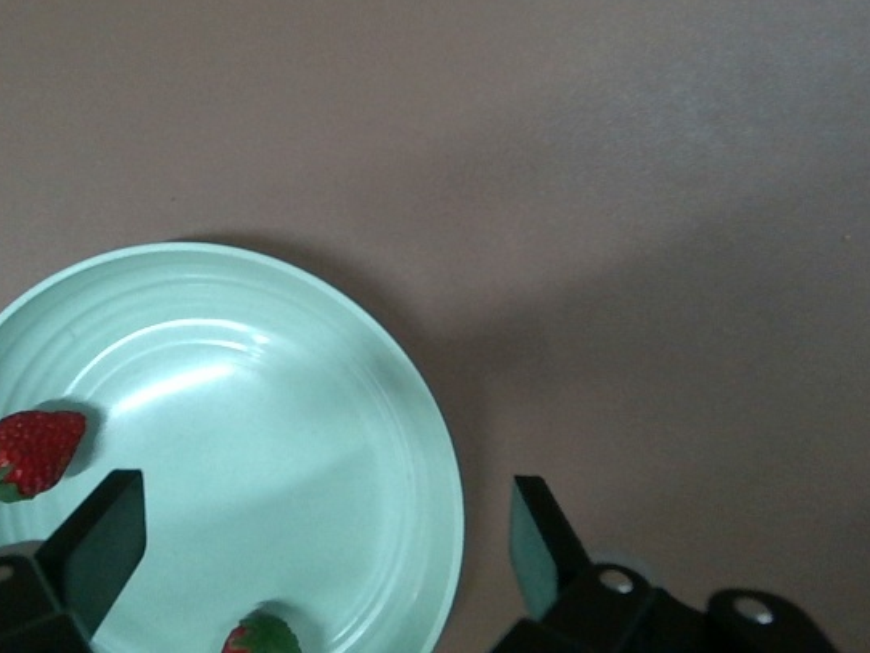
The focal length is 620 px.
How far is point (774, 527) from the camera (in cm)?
23.6
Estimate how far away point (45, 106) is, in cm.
24.6
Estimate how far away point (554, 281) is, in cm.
23.7
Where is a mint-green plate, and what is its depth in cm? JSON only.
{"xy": [283, 429], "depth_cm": 24.0}
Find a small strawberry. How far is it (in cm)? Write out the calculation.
Pixel: (21, 456)
Edge pixels: (29, 411), (29, 498)
Apparent span = 498 - 411 = 87 px
Physical span ≈ 3.1 cm
Depth = focal length · physical span / apparent span = 620 · 3.1 / 87 = 22.1 cm
